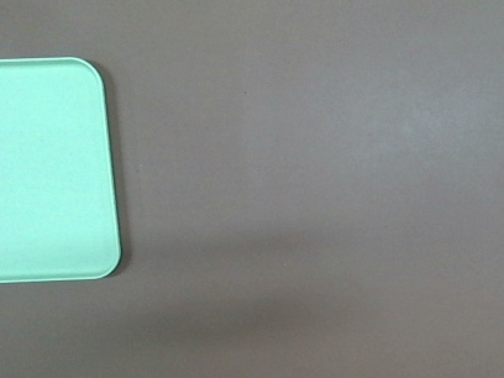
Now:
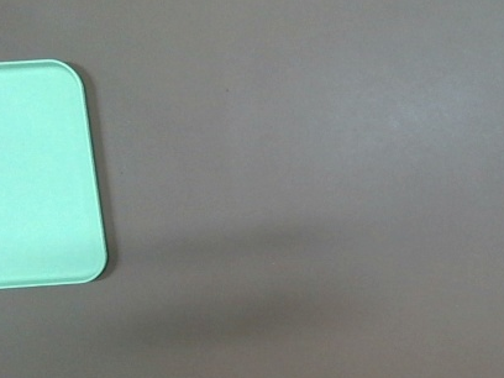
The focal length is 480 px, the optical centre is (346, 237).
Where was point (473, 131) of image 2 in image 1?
[486, 139]
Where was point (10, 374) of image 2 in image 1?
[18, 369]
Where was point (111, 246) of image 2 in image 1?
[125, 243]
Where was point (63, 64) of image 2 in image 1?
[84, 62]
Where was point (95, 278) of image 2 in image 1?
[107, 275]
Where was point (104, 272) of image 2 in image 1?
[116, 269]
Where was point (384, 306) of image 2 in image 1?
[394, 310]
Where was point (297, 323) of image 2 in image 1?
[306, 324]
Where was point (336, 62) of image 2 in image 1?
[353, 67]
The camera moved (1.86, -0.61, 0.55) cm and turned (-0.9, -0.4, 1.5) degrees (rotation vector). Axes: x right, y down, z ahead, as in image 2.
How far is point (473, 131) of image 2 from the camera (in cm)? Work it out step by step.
Match in image 1: (486, 139)
Lens distortion: small
With the camera's turn undone = (486, 139) rotated by (0.9, 0.4, -1.5) degrees = (487, 127)
Disparity in x = 487 - 473 = 14 px
Pixels from centre = 487 - 346 = 141 px
Depth = (focal length · move right - pixels from centre · move ahead) / disparity = (480 · 1.86 - 141 · 0.55) / 14 = (892.8 - 77.55) / 14 = 815.25 / 14 = 58.2 cm
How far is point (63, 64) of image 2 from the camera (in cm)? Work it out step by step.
Match in image 1: (84, 62)
Lens distortion: small
With the camera's turn undone = (84, 62) rotated by (0.9, 0.4, -1.5) degrees = (82, 61)
Disparity in x = 82 - 63 = 19 px
Pixels from centre = 82 - 346 = -264 px
Depth = (focal length · move right - pixels from centre · move ahead) / disparity = (480 · 1.86 - (-264) · 0.55) / 19 = (892.8 - (-145.2)) / 19 = 1038 / 19 = 54.6 cm
